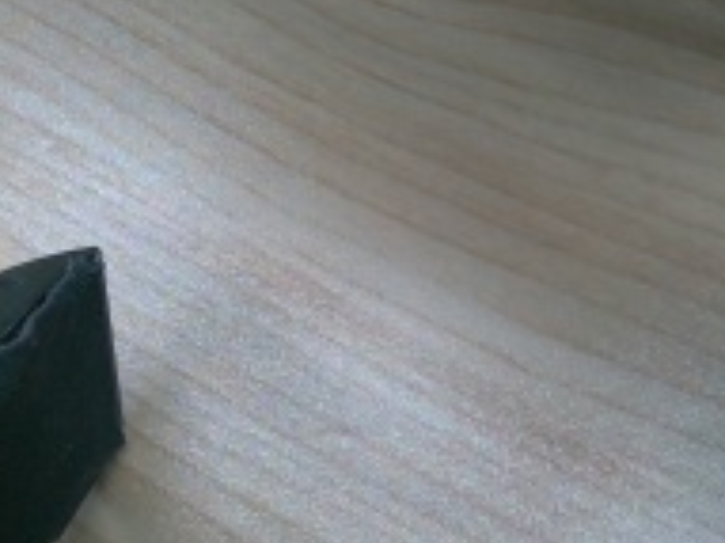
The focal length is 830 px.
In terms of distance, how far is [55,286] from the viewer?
77mm

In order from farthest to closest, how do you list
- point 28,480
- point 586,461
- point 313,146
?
1. point 313,146
2. point 586,461
3. point 28,480

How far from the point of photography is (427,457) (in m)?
0.099

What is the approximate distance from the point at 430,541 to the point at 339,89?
0.065 m

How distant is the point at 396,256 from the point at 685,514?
0.047 meters

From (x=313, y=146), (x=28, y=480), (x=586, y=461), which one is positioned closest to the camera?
(x=28, y=480)

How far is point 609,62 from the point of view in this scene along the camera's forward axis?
119mm

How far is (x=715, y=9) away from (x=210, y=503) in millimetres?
101

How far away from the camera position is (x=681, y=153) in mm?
112

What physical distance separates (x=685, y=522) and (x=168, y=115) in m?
0.088

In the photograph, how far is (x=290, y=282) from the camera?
0.362 ft

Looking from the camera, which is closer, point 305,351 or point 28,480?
point 28,480

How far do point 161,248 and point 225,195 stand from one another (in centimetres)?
1.1

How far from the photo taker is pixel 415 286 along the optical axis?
0.108 metres

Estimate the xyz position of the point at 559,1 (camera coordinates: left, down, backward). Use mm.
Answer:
(-31, -42, -125)

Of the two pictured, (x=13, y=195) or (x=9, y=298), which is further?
(x=13, y=195)

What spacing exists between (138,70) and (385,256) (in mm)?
49

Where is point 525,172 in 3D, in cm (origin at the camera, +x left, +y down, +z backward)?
(-2.3, -1.4, -11.4)

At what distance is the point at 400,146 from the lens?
11.7 centimetres

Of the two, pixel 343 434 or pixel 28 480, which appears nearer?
pixel 28 480

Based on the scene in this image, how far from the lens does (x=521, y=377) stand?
10.2 centimetres

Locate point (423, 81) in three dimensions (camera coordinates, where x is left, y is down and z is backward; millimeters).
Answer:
(-9, -28, -121)

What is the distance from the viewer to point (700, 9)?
0.398 ft
